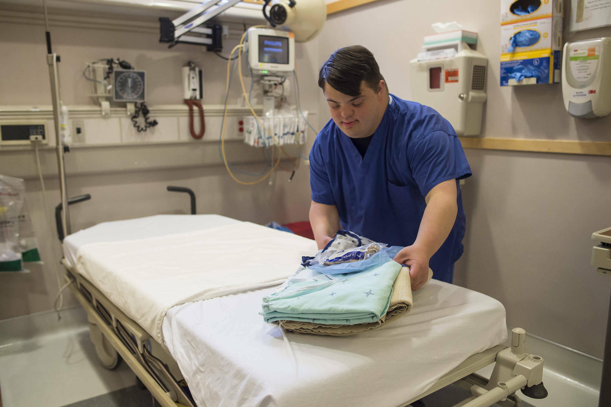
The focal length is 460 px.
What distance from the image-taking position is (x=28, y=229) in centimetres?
250

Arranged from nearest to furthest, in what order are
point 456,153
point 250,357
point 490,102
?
point 250,357 < point 456,153 < point 490,102

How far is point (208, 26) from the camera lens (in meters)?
2.92

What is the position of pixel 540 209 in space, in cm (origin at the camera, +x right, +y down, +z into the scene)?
(115, 3, 226)

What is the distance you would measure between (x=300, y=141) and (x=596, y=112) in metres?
1.81

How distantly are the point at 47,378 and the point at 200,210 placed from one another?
4.42 ft

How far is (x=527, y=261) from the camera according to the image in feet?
7.68

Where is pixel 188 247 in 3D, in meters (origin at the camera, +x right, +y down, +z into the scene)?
(-0.53, 0.20, 2.07)

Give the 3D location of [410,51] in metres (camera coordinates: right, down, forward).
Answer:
(0.63, -0.91, 2.78)

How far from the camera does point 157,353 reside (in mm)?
1536

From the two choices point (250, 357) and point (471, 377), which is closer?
point (250, 357)

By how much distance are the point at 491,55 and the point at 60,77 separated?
7.70ft

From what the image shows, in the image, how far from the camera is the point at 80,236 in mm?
2256

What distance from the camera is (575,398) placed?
2082mm

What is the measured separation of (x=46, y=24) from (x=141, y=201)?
121cm

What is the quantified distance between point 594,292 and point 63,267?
2834 millimetres

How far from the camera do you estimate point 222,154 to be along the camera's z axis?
3176 millimetres

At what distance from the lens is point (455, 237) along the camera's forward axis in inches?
71.5

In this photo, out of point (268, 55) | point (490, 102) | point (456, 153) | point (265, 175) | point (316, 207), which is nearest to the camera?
point (456, 153)

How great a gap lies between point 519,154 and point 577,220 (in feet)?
1.37

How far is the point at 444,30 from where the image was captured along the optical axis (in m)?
2.41

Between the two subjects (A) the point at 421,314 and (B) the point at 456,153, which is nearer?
(A) the point at 421,314

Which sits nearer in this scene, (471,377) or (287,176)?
(471,377)
